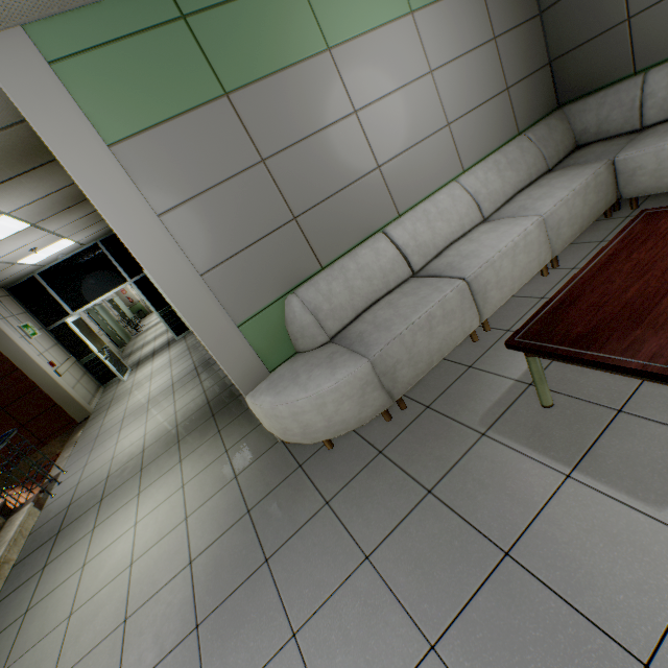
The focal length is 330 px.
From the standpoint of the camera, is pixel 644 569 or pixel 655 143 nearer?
pixel 644 569

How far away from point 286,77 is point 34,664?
4686mm

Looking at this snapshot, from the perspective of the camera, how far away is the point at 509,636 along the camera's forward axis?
1294 mm

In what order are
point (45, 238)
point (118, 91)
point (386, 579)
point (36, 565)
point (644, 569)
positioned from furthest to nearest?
point (45, 238), point (36, 565), point (118, 91), point (386, 579), point (644, 569)

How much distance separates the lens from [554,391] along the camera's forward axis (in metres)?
2.11

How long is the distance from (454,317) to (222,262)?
190cm

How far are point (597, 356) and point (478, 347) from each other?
4.36 ft

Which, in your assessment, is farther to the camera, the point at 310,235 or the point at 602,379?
the point at 310,235

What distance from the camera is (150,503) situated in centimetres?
330

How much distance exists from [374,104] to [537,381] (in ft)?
8.97

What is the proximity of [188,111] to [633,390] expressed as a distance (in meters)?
3.37

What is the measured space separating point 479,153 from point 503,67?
3.17ft

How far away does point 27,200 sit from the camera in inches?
165

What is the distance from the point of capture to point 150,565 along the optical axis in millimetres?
2584

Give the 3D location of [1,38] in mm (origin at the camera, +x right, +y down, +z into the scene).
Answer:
(-1906, -1697, 1915)

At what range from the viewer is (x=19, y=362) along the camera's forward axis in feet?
22.4

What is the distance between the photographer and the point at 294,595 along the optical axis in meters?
1.84

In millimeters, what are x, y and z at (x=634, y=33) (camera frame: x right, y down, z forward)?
(3006, -3006, 3346)

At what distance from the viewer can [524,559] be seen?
1.47 meters

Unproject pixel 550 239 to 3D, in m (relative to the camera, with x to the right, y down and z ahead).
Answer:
(2.00, -0.87, 3.08)

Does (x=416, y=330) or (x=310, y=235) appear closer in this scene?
(x=416, y=330)

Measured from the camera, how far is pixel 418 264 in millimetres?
3189

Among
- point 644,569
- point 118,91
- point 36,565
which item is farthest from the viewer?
point 36,565
